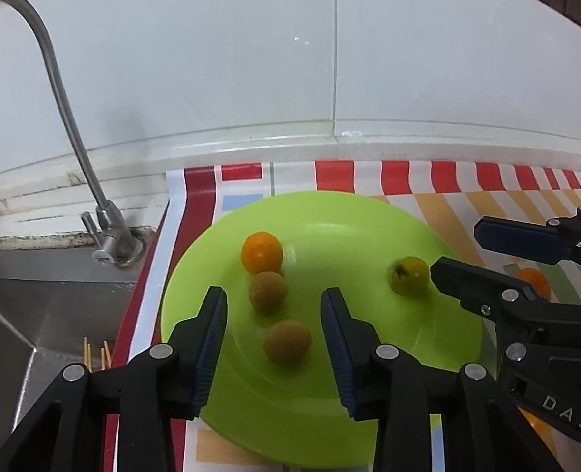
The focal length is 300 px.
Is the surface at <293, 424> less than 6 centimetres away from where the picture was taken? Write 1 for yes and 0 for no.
0

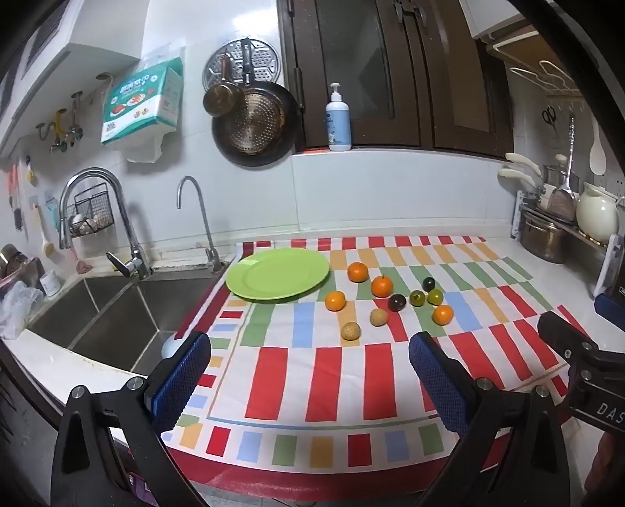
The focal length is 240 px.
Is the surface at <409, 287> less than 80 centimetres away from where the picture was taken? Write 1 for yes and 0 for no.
1

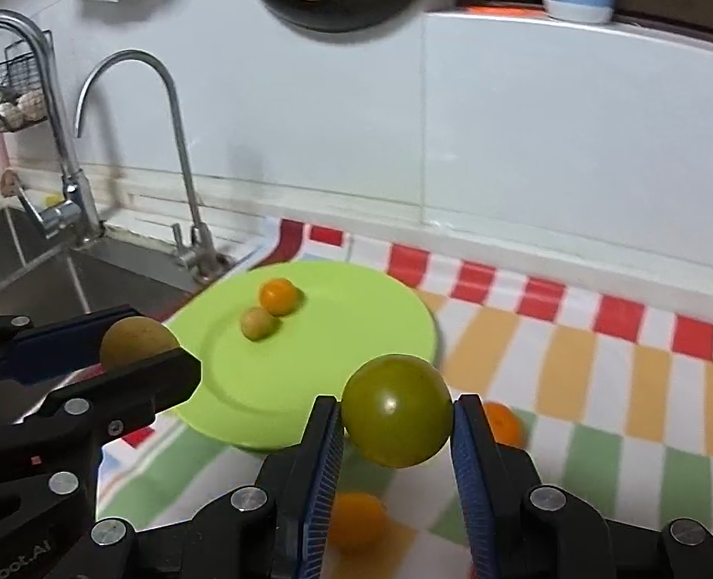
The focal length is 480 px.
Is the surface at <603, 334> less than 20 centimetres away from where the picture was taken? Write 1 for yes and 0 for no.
0

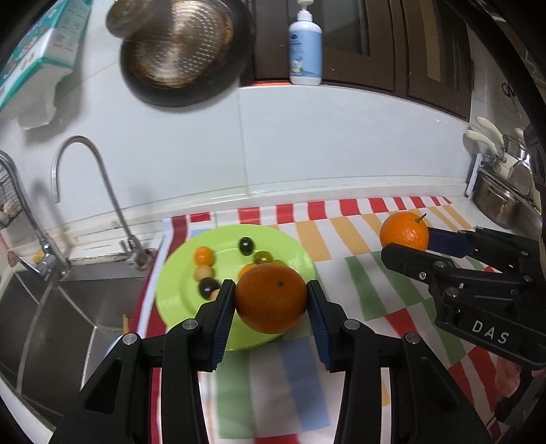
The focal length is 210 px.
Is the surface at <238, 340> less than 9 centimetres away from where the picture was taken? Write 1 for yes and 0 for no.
0

